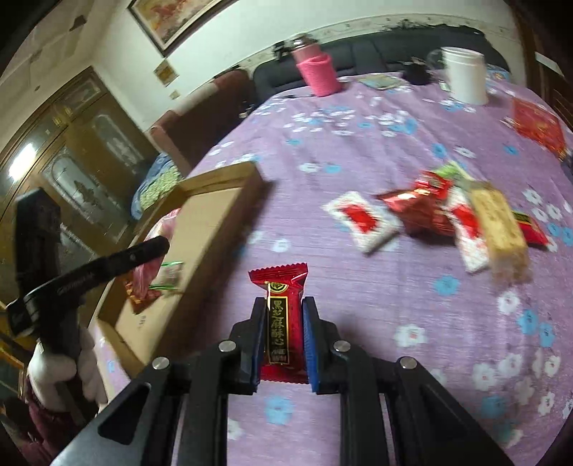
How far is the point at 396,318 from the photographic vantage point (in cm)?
13.7

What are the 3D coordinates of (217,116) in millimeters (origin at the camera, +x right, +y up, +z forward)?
(-476, 961, 1366)

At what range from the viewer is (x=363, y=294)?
16.0cm

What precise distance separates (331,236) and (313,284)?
0.052 m

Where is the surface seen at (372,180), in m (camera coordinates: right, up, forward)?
(0.101, 0.075, 0.224)

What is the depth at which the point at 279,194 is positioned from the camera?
28.0cm

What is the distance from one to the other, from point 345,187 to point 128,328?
0.360m

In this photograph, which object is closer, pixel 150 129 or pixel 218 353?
pixel 218 353

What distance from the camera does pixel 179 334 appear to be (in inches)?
7.65

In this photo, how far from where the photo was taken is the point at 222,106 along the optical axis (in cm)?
136.8

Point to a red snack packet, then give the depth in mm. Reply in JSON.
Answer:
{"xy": [282, 323], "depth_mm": 112}

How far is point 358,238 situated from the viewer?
18.2 centimetres

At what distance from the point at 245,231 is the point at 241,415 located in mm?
202

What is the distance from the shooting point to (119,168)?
2.401 m

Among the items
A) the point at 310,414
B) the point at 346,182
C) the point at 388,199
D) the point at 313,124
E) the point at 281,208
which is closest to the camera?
the point at 310,414

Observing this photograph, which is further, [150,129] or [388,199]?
[150,129]

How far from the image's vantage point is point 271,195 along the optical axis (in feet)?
0.935

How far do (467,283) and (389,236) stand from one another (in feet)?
0.265
